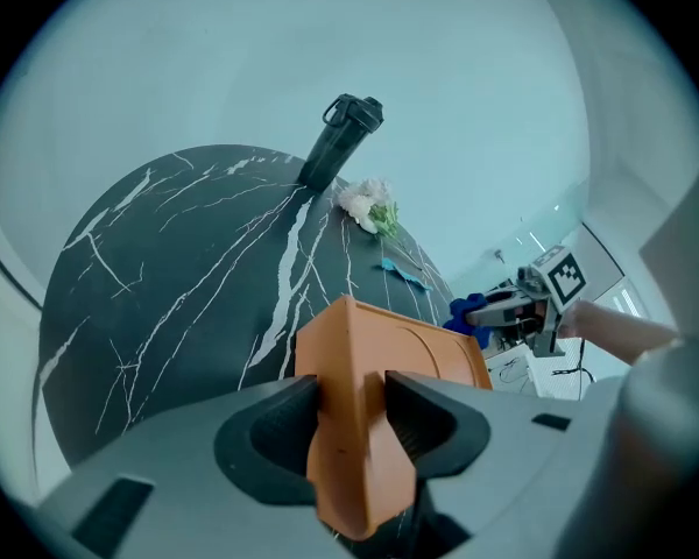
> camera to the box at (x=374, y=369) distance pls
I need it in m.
0.101m, roughly.
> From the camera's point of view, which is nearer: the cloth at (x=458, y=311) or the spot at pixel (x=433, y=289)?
Looks like the cloth at (x=458, y=311).
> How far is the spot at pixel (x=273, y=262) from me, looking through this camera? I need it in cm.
Estimated at 19.1cm.
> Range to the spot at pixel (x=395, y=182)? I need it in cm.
99.5cm, roughly.
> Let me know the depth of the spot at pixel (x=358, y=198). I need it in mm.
Roughly 339mm from the viewpoint.
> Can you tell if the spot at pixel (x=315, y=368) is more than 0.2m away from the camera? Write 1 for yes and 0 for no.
0
